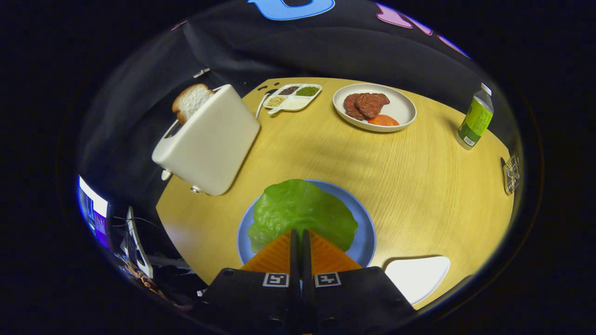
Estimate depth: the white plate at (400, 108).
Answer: around 28.9 cm
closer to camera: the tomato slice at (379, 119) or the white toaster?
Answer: the white toaster
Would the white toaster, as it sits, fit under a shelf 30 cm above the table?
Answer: yes
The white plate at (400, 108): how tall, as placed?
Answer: around 1.7 cm
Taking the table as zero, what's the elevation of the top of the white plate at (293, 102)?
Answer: around 1.7 cm
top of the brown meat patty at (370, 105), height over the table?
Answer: around 3.2 cm
